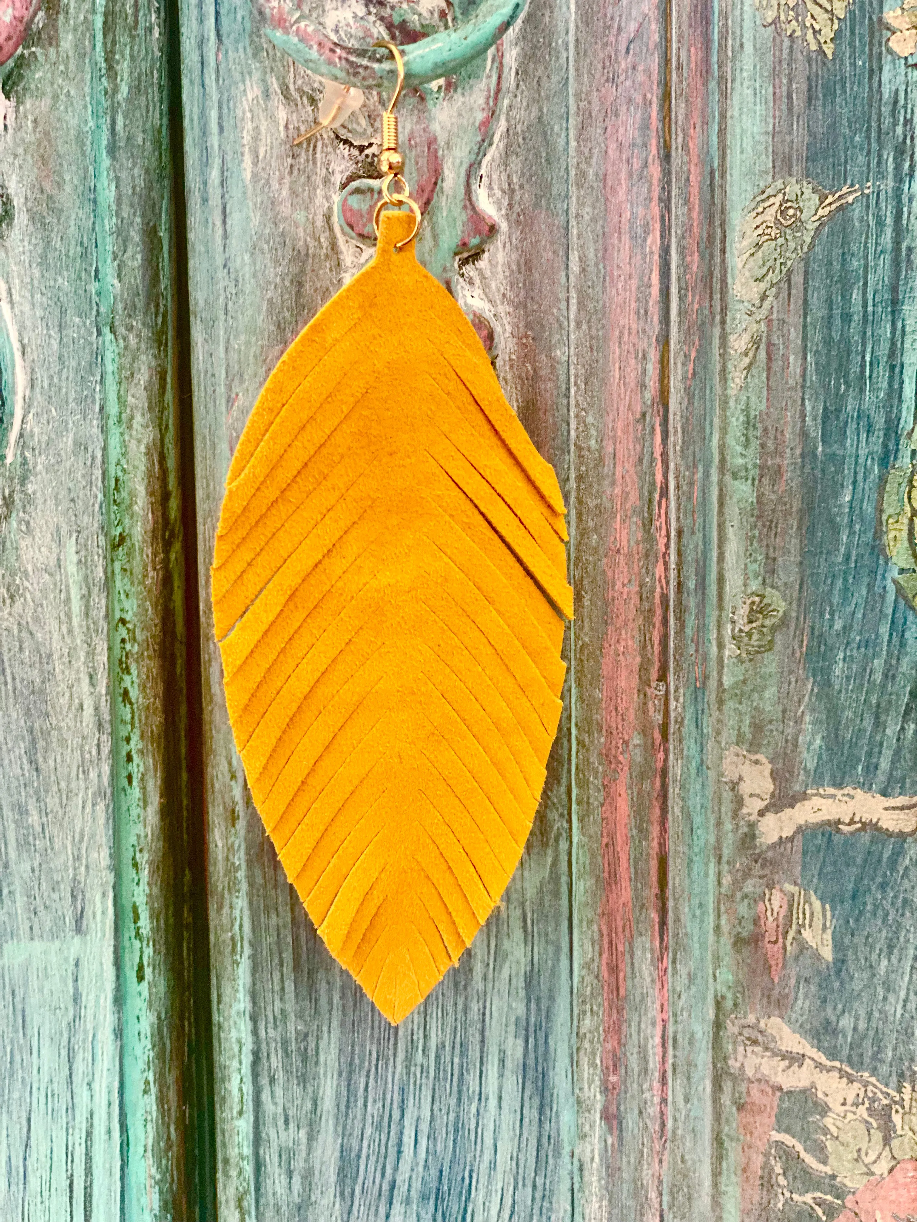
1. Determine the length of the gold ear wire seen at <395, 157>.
2.5 centimeters.
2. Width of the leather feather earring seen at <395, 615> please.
4.3 centimeters.
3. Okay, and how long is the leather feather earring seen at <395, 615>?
12.0 centimeters.
